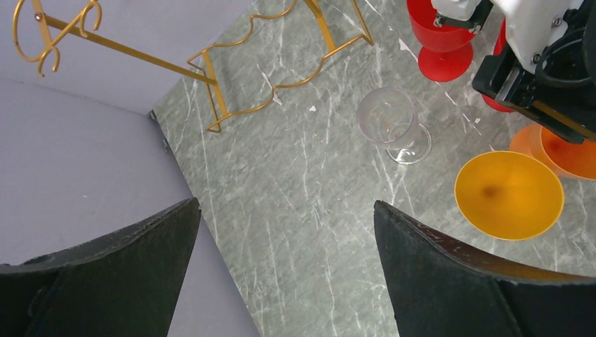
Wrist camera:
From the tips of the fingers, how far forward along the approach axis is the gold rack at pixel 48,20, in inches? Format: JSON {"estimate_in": 9.9}
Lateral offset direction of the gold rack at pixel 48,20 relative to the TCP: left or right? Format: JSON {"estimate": "left"}
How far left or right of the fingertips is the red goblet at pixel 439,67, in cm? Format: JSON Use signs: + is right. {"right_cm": 21.8}
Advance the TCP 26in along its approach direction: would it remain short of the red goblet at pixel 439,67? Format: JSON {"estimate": false}
